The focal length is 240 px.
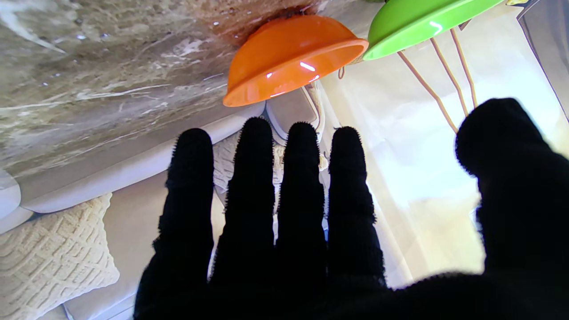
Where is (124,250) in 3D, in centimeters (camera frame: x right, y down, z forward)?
(-31.7, 18.2, 47.4)

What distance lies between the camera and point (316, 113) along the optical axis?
0.546m

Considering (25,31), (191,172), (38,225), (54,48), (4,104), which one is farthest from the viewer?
(38,225)

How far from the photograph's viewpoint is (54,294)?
0.422 m

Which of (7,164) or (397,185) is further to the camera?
(397,185)

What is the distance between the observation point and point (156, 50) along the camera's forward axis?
0.604 ft

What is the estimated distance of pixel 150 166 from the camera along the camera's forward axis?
1.646 ft

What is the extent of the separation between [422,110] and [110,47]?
2.196ft

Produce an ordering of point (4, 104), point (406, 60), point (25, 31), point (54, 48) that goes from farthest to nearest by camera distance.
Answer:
point (406, 60) > point (4, 104) > point (54, 48) > point (25, 31)

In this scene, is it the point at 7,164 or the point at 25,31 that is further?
the point at 7,164

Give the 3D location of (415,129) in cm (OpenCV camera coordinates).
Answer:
(33.1, -7.2, 61.5)

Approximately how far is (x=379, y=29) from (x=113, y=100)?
0.281m

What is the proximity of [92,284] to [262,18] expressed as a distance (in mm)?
550

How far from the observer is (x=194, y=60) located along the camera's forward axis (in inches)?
9.10

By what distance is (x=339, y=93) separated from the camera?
1.915ft

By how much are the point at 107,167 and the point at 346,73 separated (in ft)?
1.863

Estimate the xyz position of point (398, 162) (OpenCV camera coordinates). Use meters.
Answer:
(0.273, 0.013, 0.585)

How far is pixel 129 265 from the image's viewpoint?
1.545 feet

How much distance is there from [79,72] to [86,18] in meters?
0.066

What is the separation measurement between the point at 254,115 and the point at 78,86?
0.359 m

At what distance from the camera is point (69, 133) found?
0.299 meters

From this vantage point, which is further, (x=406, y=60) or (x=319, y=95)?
(x=406, y=60)

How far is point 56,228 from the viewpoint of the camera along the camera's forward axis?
1.493 ft
